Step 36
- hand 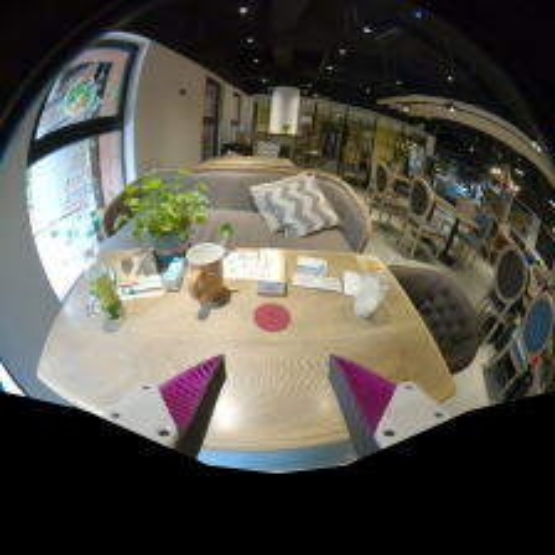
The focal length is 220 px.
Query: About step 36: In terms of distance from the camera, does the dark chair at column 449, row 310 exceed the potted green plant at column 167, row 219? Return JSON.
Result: {"answer": true}
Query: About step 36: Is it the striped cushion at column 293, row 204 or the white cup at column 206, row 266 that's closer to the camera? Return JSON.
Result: {"answer": "white cup"}
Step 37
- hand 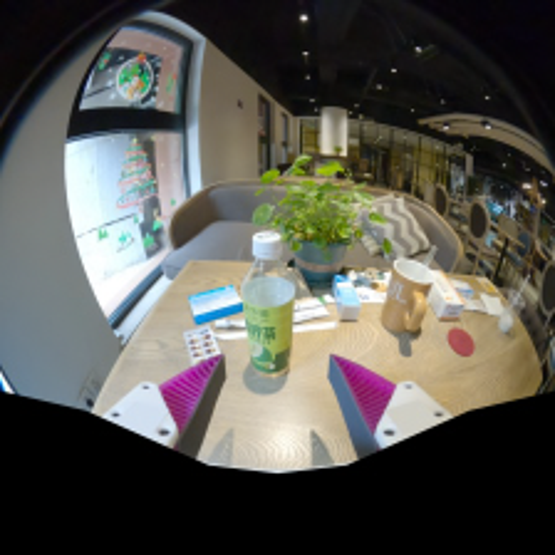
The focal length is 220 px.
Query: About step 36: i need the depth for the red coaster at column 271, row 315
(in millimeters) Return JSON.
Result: {"answer_mm": 530}
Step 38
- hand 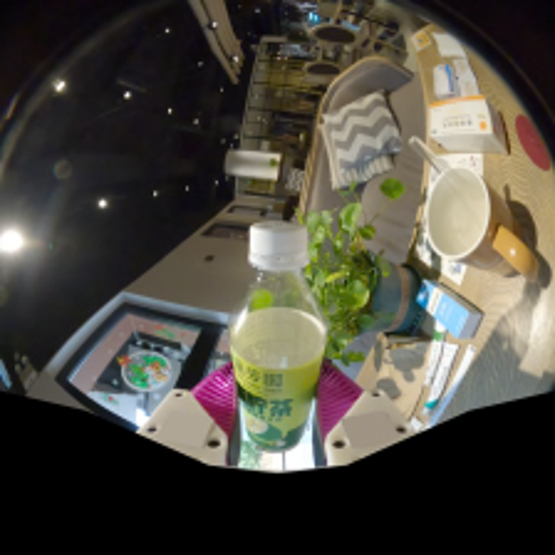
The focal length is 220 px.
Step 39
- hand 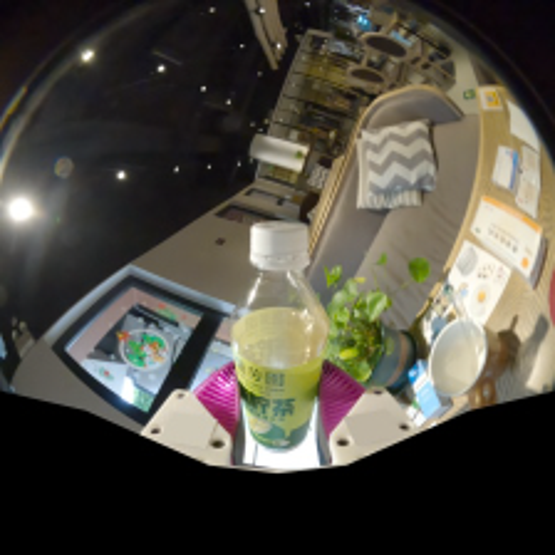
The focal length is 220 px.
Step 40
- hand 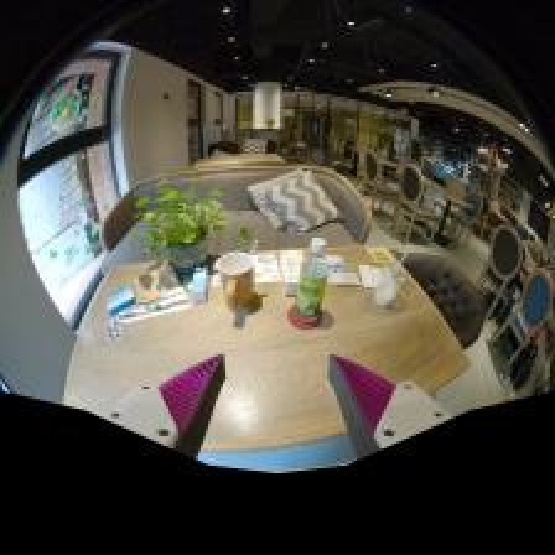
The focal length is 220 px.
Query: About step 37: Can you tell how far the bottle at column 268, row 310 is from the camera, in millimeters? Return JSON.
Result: {"answer_mm": 238}
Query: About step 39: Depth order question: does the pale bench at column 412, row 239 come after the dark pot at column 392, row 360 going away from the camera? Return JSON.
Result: {"answer": true}
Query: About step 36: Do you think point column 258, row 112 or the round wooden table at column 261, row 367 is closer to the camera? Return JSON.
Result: {"answer": "round wooden table at column 261, row 367"}
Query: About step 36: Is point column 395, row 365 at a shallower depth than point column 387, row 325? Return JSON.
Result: {"answer": true}
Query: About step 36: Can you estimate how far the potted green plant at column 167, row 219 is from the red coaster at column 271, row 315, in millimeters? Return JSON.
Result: {"answer_mm": 391}
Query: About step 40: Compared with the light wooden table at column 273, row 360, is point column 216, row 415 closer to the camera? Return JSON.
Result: {"answer": true}
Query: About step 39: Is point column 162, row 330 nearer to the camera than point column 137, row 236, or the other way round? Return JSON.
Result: {"answer": "point column 162, row 330"}
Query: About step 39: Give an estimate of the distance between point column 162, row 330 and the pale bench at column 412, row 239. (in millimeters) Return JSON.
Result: {"answer_mm": 1717}
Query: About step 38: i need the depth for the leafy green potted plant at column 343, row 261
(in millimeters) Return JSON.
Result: {"answer_mm": 321}
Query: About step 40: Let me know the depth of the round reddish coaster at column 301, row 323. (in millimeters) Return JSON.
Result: {"answer_mm": 541}
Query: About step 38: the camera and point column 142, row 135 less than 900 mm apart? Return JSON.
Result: {"answer": false}
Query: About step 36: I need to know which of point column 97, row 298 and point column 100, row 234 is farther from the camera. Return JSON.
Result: {"answer": "point column 100, row 234"}
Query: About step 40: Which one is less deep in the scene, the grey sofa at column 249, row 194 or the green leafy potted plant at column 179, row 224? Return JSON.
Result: {"answer": "green leafy potted plant"}
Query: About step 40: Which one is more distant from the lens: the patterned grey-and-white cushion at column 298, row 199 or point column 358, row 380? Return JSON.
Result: {"answer": "patterned grey-and-white cushion at column 298, row 199"}
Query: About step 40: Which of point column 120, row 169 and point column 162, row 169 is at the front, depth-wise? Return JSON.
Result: {"answer": "point column 120, row 169"}
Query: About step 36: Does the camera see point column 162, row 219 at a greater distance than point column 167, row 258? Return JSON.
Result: {"answer": false}
